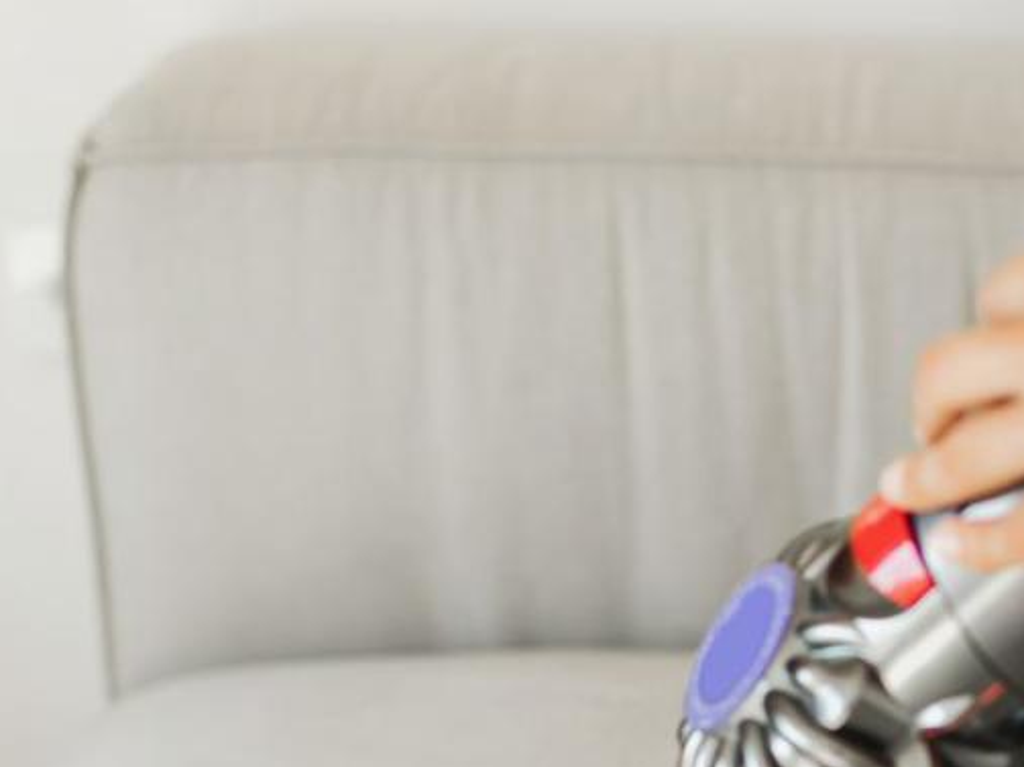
Can you estimate how long the purple cyclone cap at 740,645 is? Give it in cm.
Roughly 5.9 centimetres.

